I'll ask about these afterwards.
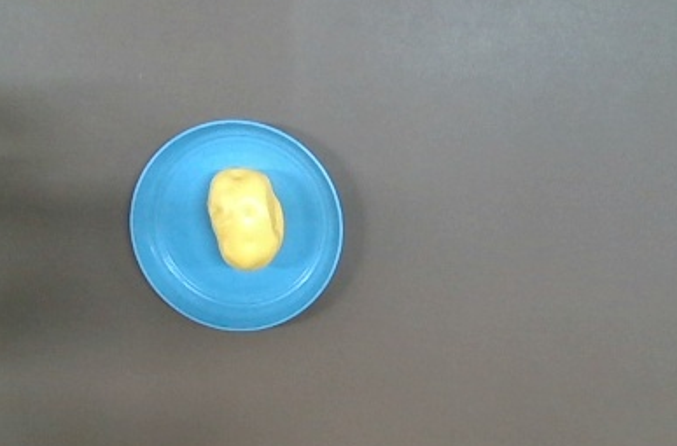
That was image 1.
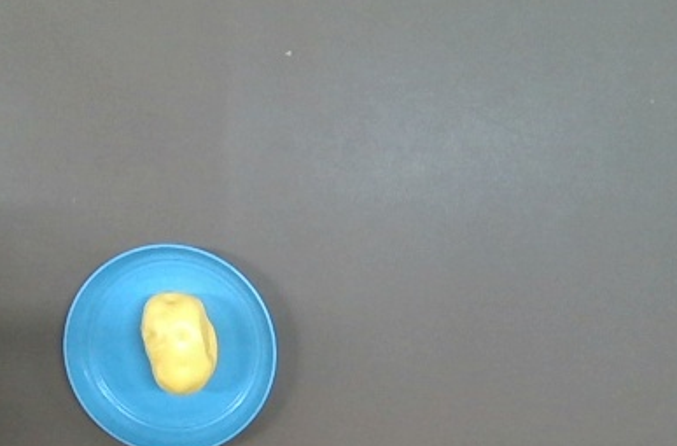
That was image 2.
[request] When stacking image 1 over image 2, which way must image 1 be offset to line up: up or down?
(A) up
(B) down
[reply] B
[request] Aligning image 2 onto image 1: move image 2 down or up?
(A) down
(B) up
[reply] B
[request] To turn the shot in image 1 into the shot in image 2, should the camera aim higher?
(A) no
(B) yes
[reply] B
